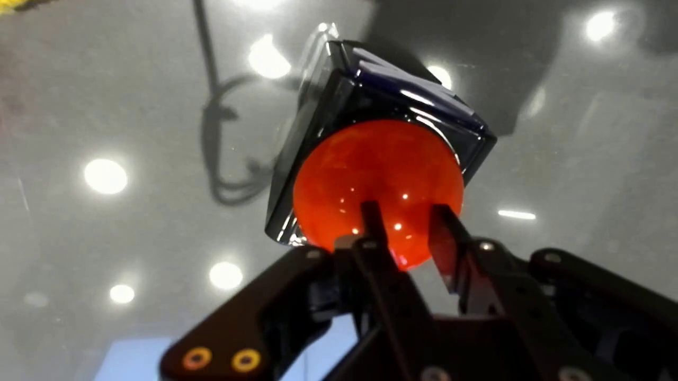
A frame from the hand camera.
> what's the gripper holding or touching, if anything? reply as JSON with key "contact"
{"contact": "glossy orange-red rounded object"}
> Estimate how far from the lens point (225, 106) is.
approximately 26.5 cm
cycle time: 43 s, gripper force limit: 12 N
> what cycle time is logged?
The logged cycle time is 43 s.
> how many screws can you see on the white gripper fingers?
The gripper fingers are black, not white.
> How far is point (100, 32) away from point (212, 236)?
approximately 16.5 cm
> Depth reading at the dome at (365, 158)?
approximately 16.6 cm
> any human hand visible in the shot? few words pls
No, no hand visible.
